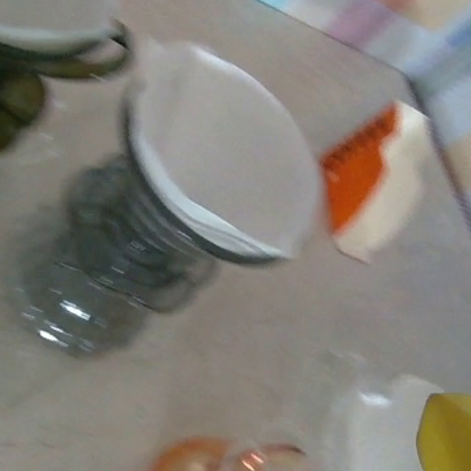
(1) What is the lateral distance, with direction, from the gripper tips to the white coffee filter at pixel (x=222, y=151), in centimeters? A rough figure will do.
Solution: right 3 centimeters
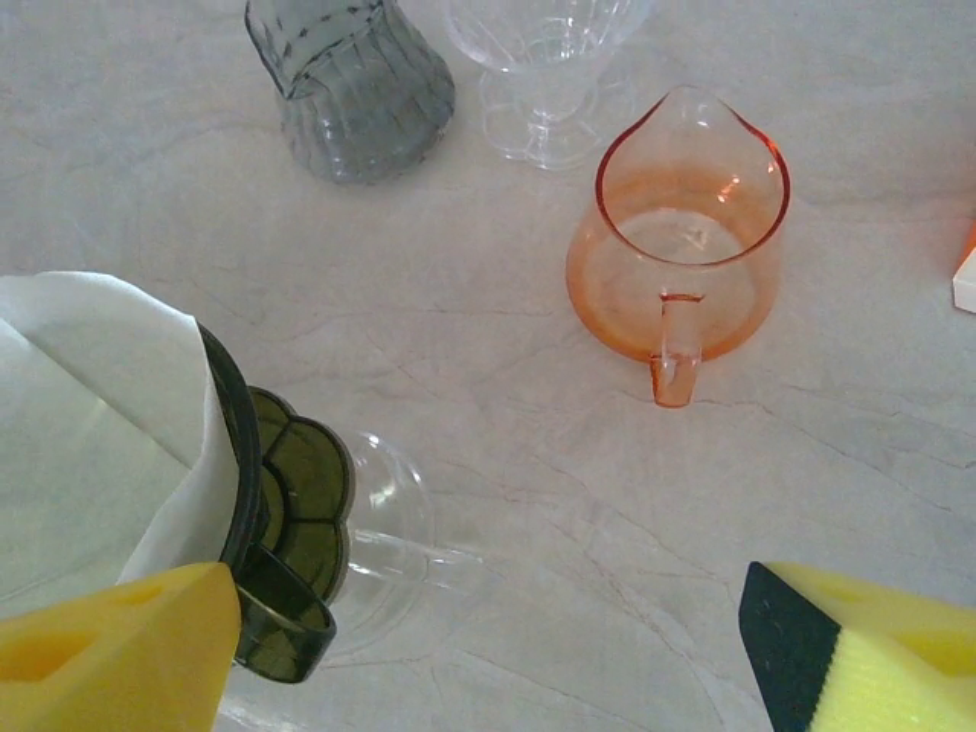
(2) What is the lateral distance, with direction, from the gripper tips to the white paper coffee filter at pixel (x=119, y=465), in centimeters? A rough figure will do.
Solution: left 10 centimeters
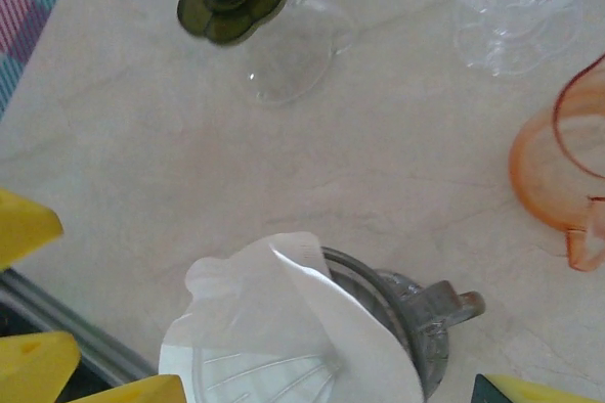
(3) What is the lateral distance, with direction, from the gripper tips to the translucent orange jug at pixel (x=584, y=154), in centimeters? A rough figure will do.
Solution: right 19 centimeters
